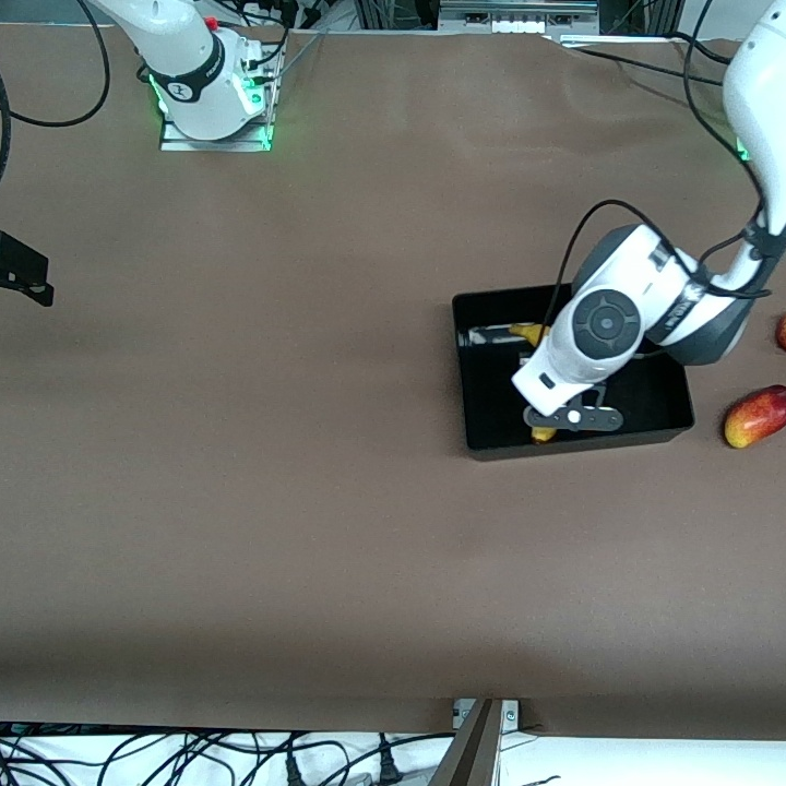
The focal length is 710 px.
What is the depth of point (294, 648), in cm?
99.1
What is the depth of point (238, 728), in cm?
96.4
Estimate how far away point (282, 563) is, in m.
1.027
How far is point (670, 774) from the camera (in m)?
0.946
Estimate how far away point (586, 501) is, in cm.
105.8
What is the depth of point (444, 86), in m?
1.286
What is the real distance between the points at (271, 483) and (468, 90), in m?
0.771
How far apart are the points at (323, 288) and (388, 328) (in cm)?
12.8
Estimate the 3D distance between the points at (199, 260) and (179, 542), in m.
0.465
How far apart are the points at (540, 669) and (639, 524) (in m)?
0.249
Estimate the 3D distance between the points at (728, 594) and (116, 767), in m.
0.869
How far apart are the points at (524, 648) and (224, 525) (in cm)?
47.1
